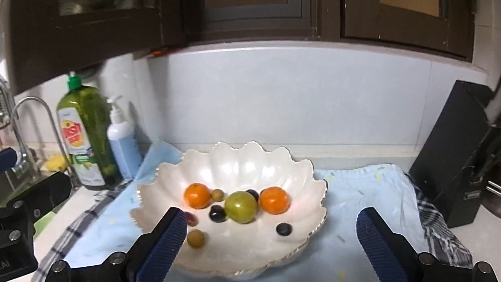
To get the green fruit at <240, 205> onto the white scalloped bowl at <240, 252>, is the required image direction down or up? Answer in JSON. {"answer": "down"}
which way does the green dish-soap bottle need to move to get to the white scalloped bowl at <240, 252>? left or right? Answer in JSON. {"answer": "right"}
In the picture, would the black knife block at <444, 169> be moved right or left to get to the green dish-soap bottle? Answer in JSON. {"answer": "left"}
is a 0.08 m opening between the fingers too small for the green fruit at <240, 205>? Answer in JSON. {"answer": false}
The green fruit at <240, 205> is the destination. Which way should the green dish-soap bottle be pushed: left or right? Answer in JSON. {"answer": "right"}
Does the green dish-soap bottle need to move down or up in the image so that it reaches the white scalloped bowl at <240, 252>? Answer in JSON. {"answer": "down"}
Considering only the image's vertical axis, to reach the black knife block at <444, 169>, which way does the green dish-soap bottle need to move? Answer in JSON. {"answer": "down"}
